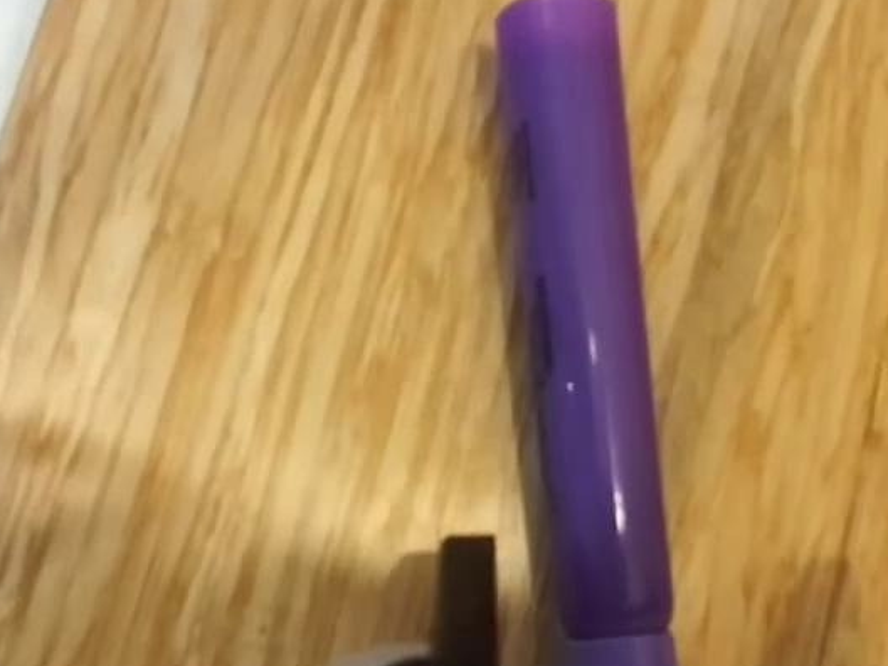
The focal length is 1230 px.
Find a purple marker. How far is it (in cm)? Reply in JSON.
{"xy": [596, 364], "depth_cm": 17.3}
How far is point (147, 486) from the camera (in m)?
0.17
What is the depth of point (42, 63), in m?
0.18
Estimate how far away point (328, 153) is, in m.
0.18
